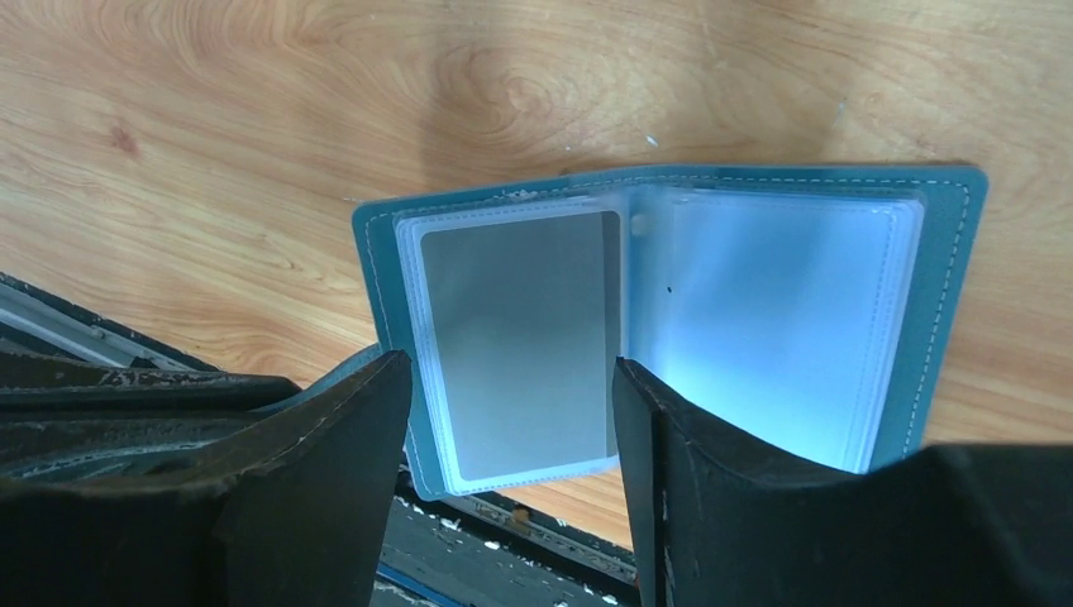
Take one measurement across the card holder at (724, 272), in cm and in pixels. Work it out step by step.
True span ~ 14.5 cm
Edge pixels: (382, 342), (940, 307)
Span in the image = sqrt((940 - 382)**2 + (342 - 307)**2) = 559 px
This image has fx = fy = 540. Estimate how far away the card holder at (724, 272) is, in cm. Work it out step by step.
Distance from the camera = focal length * true span / span in the image = 540 * 14.5 / 559 = 14.0 cm
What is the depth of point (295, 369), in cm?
26.2
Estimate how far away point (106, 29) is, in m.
0.218
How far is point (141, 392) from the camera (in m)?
0.117
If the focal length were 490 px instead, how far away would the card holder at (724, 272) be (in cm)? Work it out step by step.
Distance from the camera = focal length * true span / span in the image = 490 * 14.5 / 559 = 12.7 cm
